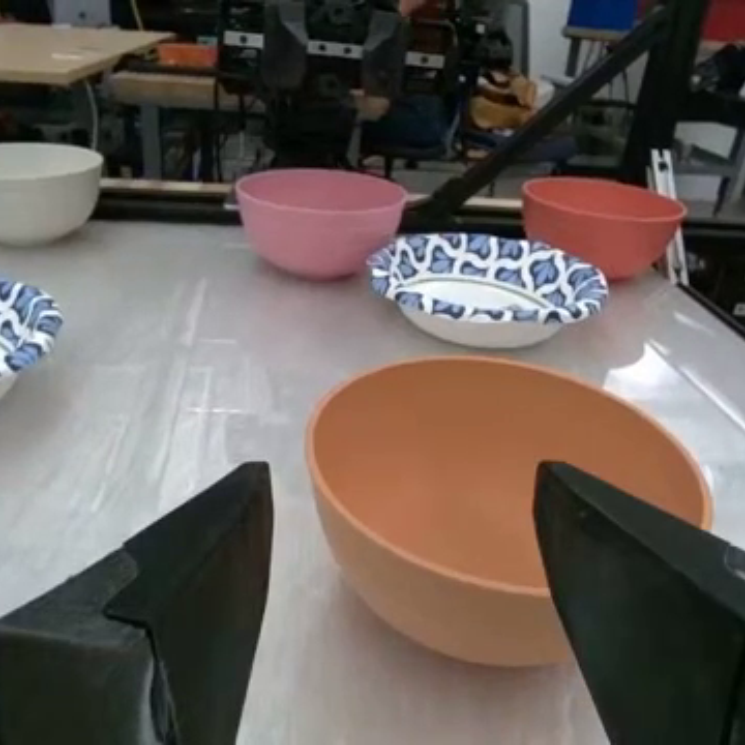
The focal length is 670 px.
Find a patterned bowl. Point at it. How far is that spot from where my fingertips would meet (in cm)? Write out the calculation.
Where the fingertips would meet: pixel (402, 498), depth ≈ 11.0 cm
Patterned bowl: pixel (489, 290), depth ≈ 62.2 cm
Forward = object depth − fingertip depth = 62.2 − 11.0 = 51.2 cm
Right of the fingertips ≈ 12.8 cm
Down from the fingertips ≈ -10.3 cm
Total distance = √(forward² + right² + down²) = √(51.2² + 12.8² + (-10.3)²) = 53.8 cm
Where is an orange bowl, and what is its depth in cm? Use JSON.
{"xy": [433, 433], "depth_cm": 33.2}
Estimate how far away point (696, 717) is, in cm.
6.5
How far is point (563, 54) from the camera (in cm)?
477.1
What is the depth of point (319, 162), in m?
0.707
